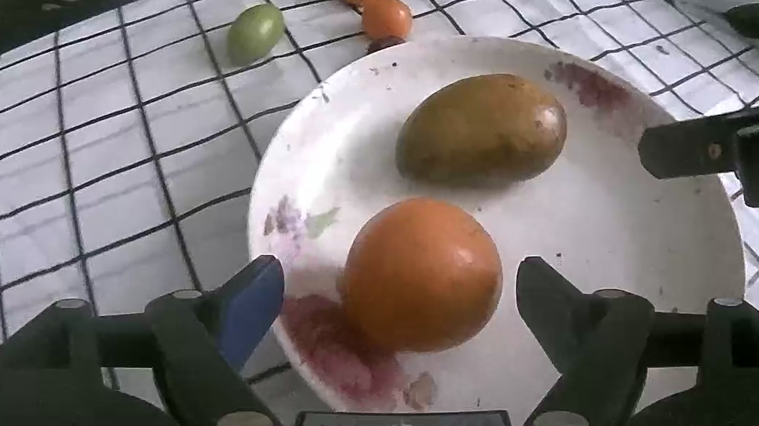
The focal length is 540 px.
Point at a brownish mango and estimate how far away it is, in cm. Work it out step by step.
Pixel: (480, 127)
Opposite edges: (400, 131), (567, 131)
Size in pixels = 567 - 400 = 167 px
True size ≈ 7.2 cm
Depth = focal length * true size / size in pixels = 540 * 7.2 / 167 = 23.3 cm
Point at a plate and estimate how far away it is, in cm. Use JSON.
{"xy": [656, 241], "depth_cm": 21.8}
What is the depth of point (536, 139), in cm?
21.6
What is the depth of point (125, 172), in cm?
23.2
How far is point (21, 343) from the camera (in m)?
0.07
